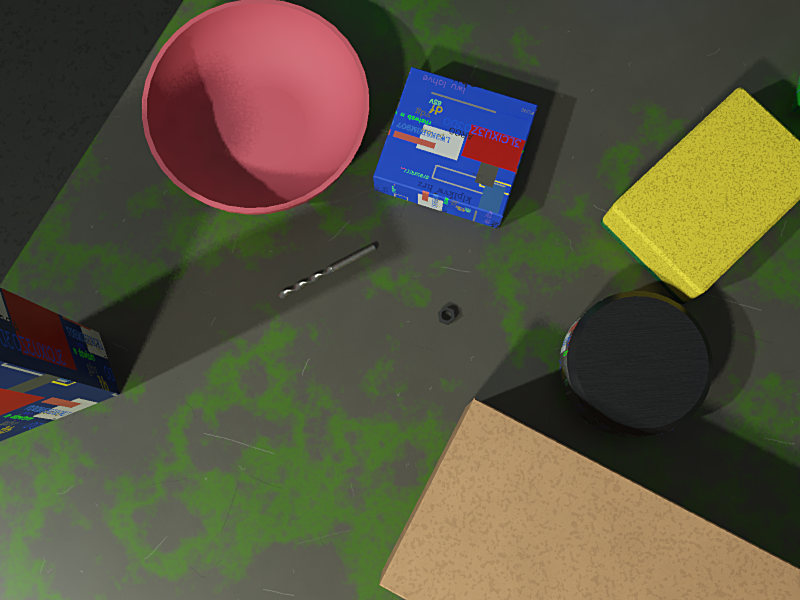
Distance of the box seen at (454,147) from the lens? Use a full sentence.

Looking through the camera, the box seen at (454,147) is about 552 mm away.

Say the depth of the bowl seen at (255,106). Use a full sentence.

In this image, the depth of the bowl seen at (255,106) is roughly 583 mm.

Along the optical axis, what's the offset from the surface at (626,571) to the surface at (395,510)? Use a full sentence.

The surface at (395,510) is farther from the camera than the surface at (626,571) by 74 mm.

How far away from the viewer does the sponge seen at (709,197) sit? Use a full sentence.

The sponge seen at (709,197) is at a depth of 537 mm.

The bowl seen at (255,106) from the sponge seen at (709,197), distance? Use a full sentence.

The sponge seen at (709,197) lies at a distance from the bowl seen at (255,106) of about 290 mm.

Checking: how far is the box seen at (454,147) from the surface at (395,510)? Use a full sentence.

The distance separating the box seen at (454,147) and the surface at (395,510) is roughly 223 mm.

